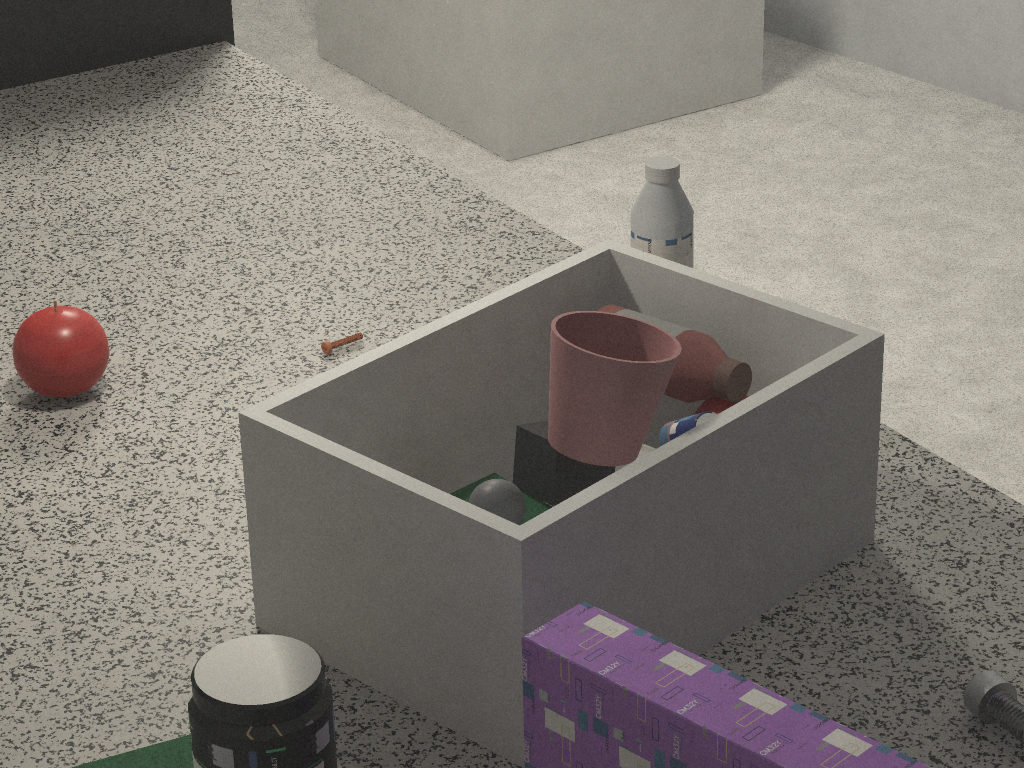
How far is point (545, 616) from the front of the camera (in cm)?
154.8

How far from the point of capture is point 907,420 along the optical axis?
3540 millimetres

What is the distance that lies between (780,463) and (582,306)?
258 millimetres

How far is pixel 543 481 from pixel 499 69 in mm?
2744

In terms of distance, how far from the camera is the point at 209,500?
1904 mm

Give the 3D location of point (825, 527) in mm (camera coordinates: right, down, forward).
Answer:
(225, 103, 1770)

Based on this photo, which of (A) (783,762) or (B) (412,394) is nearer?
(A) (783,762)

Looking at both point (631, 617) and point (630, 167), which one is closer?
point (631, 617)

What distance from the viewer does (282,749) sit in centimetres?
142.0

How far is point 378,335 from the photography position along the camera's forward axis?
2158mm

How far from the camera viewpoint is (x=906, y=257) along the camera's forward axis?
404.6 cm

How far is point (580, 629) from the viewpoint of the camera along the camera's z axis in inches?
55.39

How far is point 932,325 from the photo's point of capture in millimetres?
3816

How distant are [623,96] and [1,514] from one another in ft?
9.16

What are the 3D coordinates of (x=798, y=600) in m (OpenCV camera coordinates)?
(0.204, 0.154, 1.756)

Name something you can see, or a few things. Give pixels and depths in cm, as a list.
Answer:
- ball [500,499]: 167.5 cm
- jar [261,706]: 140.9 cm

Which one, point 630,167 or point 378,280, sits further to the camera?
point 630,167

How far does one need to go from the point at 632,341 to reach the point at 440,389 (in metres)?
0.16
